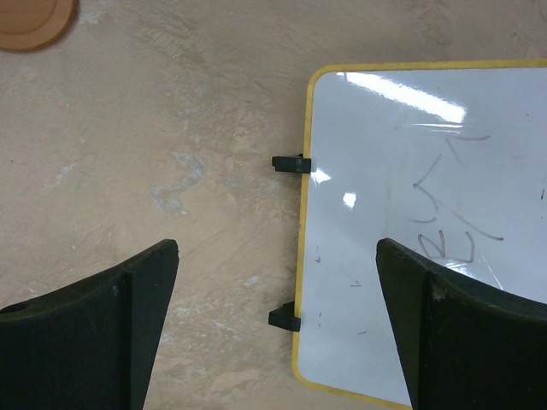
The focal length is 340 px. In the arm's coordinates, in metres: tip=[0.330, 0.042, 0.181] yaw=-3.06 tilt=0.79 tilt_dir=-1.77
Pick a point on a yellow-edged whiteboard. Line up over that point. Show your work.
Yellow-edged whiteboard: pixel (427, 214)
Where the gripper would land: (228, 202)
Offset right in the picture ≈ 0.150 m
Offset up in the picture ≈ -0.006 m
Picture right, in the arm's axes = (cos(yaw), sin(yaw)) = (cos(-3.06), sin(-3.06)) = (-0.997, -0.082)
Picture up, in the arm's axes = (-sin(yaw), cos(yaw)) = (0.082, -0.997)
Move = offset right × picture right + offset up × picture up = 0.150 × (-0.997, -0.082) + (-0.006) × (0.082, -0.997) = (-0.150, -0.006) m
New position = tip + move = (0.330, 0.042) + (-0.150, -0.006) = (0.180, 0.036) m
Length of the move = √((-0.150)² + (-0.006)²) = 0.150 m
Lined up to begin with (within 0.02 m)? 0.150 ≥ 0.02, so no
